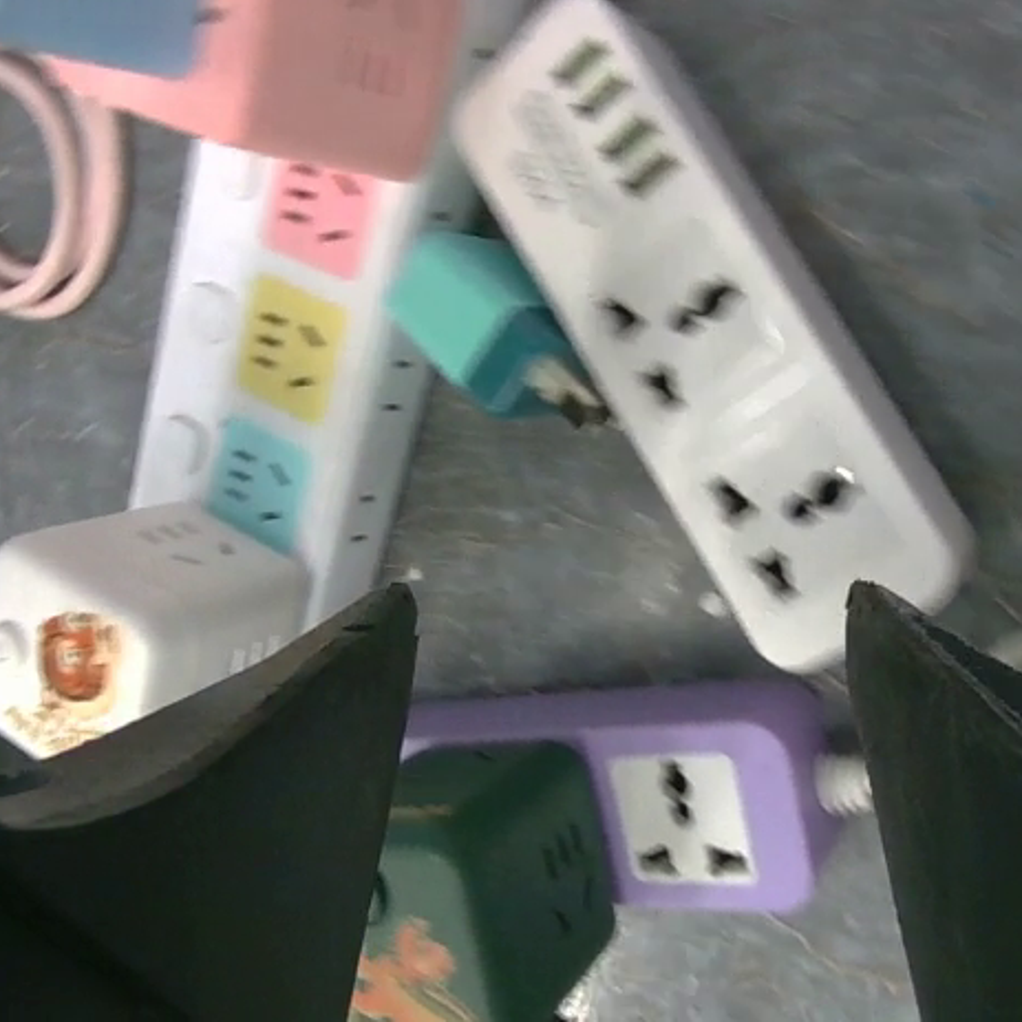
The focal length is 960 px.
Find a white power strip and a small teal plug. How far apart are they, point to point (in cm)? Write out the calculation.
White power strip: pixel (736, 380), depth ≈ 20.9 cm
Small teal plug: pixel (469, 314), depth ≈ 22.6 cm
Offset across the image ≈ 6.4 cm
Depth offset = 22.6 − 20.9 = 1.7 cm
Total distance = √(offset across the image² + depth offset²) = √(6.4² + 1.7²) = 6.6 cm
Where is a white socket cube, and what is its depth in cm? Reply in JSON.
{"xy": [137, 601], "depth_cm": 22.9}
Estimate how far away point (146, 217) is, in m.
0.32
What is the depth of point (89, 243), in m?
0.33
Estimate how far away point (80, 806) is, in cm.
6.7
